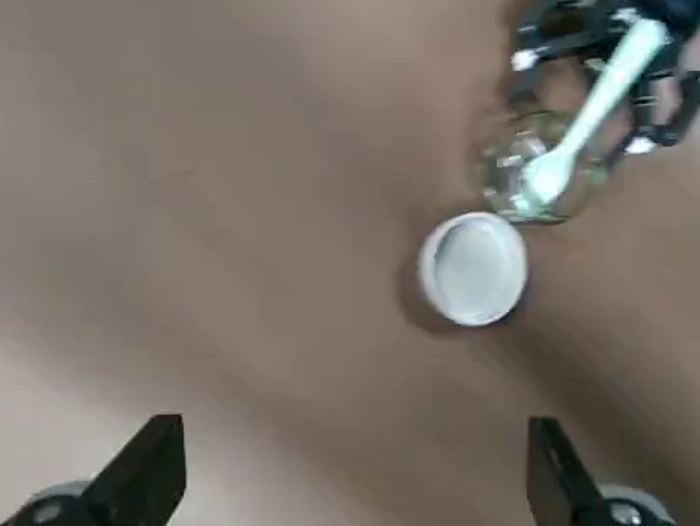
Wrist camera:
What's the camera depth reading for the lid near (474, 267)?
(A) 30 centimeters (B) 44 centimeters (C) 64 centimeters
(B)

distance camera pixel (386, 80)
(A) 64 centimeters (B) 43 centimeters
(B)

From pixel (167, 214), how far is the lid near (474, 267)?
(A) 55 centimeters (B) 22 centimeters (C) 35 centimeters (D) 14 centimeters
(B)

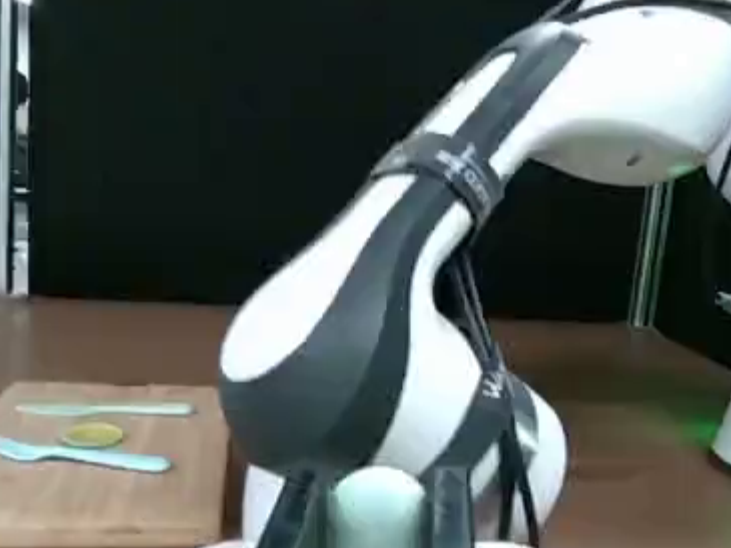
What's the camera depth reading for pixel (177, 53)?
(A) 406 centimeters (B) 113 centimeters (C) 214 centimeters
(B)

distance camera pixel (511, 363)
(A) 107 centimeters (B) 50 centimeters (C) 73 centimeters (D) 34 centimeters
(A)

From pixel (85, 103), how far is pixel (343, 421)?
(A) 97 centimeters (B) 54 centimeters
(A)

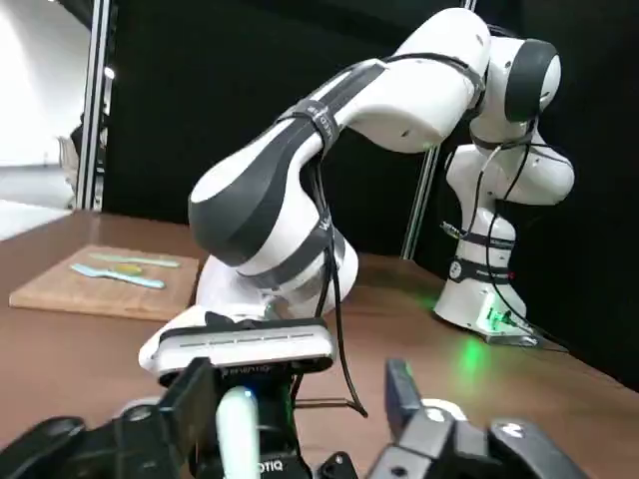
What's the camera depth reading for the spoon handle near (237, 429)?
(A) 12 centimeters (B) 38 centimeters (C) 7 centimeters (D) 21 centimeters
(D)

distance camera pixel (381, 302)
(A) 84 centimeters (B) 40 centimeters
(A)

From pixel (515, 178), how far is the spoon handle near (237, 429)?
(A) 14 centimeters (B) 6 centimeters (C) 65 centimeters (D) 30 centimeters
(C)

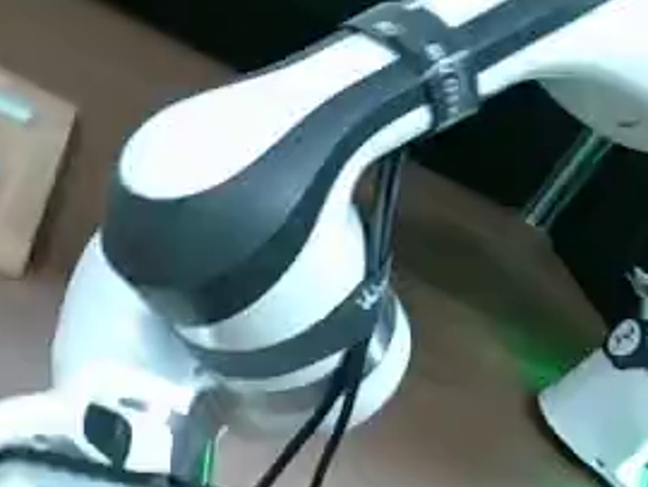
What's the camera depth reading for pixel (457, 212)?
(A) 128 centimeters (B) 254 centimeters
(A)

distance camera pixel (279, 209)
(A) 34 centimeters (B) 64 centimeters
(A)

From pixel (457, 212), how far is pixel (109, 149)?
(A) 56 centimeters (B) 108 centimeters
(A)

